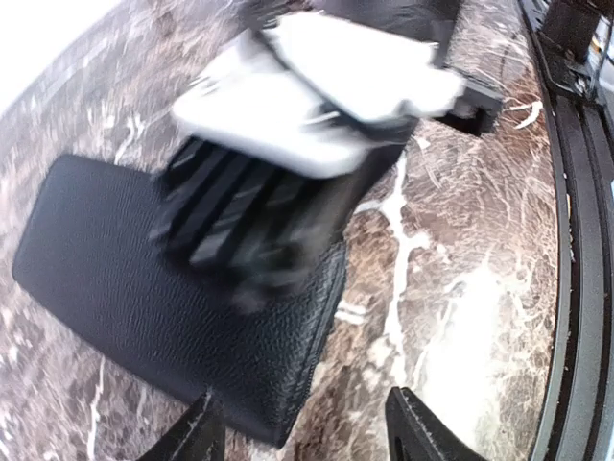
### Quick one: depth of pixel [387, 229]? Use millimetres. Leave out the unit.
183

### Quick one: depth of pixel [543, 31]? Use millimetres. Leave out the unit.
246

### Quick one: depth of pixel [500, 324]? Use millimetres. Leave out the unit.
148

### Quick one: depth of pixel [415, 370]? Use millimetres. Leave out the unit.
145

### Quick one: depth of pixel [144, 81]? Use millimetres. Leave out the unit.
297

